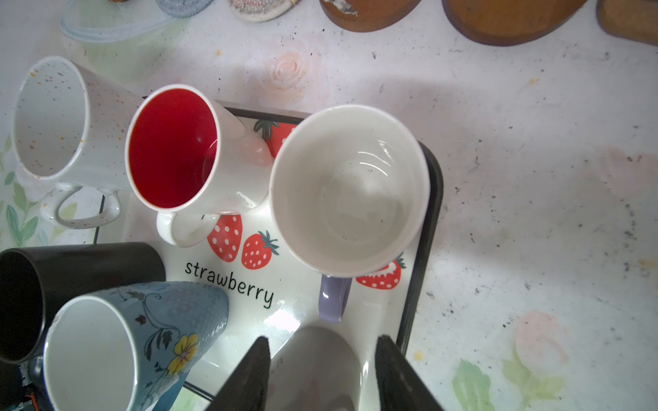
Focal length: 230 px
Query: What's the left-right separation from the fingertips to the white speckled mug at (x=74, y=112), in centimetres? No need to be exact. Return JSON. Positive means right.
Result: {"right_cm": -23}
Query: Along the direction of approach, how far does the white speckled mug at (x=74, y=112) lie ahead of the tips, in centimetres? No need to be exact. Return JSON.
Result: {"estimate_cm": 17}
